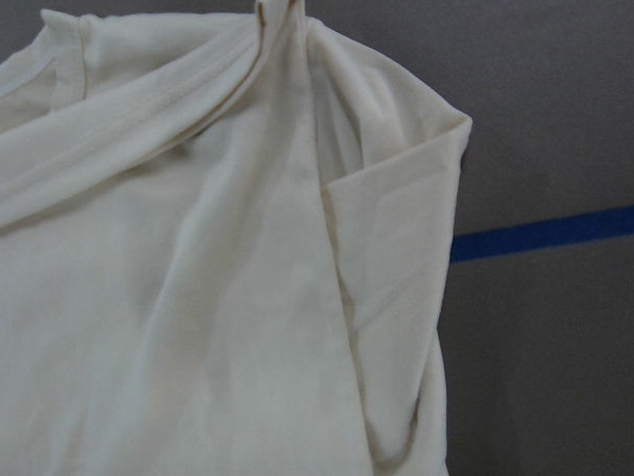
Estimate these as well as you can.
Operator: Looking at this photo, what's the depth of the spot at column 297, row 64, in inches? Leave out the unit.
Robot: 7.8
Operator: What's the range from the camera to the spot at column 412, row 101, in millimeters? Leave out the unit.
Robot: 185
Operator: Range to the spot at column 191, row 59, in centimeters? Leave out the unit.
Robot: 21.2
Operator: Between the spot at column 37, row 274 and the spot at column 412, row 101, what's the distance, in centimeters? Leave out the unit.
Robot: 19.4
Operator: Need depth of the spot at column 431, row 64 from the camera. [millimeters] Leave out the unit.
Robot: 184
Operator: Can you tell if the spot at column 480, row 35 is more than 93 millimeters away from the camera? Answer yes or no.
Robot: yes
